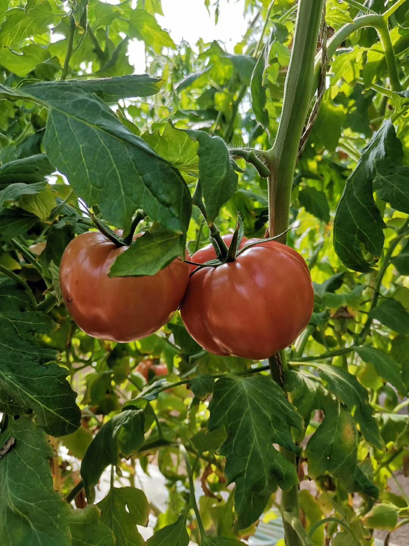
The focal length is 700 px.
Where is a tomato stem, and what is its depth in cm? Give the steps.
Location: (134, 226)
Endpoints: (125, 244), (142, 211)
Apparent size = √((142 − 125)² + (244 − 211)²) = 37 px
Actual size ≈ 2.3 cm
Depth = focal length × actual size / apparent size = 700 × 2.3 / 37 = 43.5 cm
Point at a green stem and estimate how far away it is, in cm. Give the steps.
Location: (192, 493)
Endpoints: (183, 445), (203, 542)
Apparent size = √((203 − 183)² + (542 − 445)²) = 99 px
Actual size ≈ 7.7 cm
Depth = focal length × actual size / apparent size = 700 × 7.7 / 99 = 54.4 cm
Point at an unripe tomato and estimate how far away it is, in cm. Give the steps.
Location: (250, 302)
Endpoints: (187, 330), (309, 275)
Apparent size = √((309 − 187)² + (330 − 275)²) = 134 px
Actual size ≈ 8.8 cm
Depth = focal length × actual size / apparent size = 700 × 8.8 / 134 = 46.0 cm
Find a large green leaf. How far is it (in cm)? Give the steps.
Location: (254, 440)
Endpoints: (248, 377), (255, 520)
Apparent size = √((255 − 248)² + (520 − 377)²) = 143 px
Actual size ≈ 9.9 cm
Depth = focal length × actual size / apparent size = 700 × 9.9 / 143 = 48.5 cm
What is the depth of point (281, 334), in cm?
45.8
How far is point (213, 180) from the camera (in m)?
0.36
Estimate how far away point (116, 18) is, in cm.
65.5
